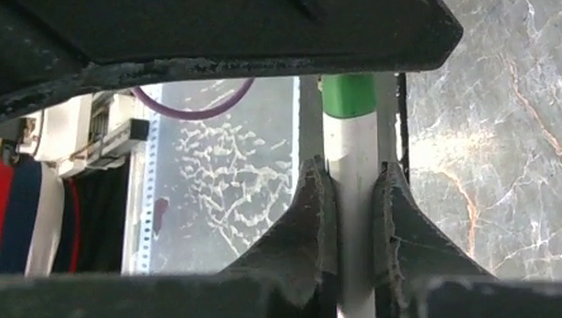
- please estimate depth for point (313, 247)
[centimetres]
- About 8.9 centimetres.
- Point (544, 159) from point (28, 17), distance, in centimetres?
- Somewhere around 23.5 centimetres.
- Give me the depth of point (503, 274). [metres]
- The camera is 0.265 metres from point (503, 274).
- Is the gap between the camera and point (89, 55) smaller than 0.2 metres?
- Yes.
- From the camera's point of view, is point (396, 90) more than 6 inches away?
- Yes.
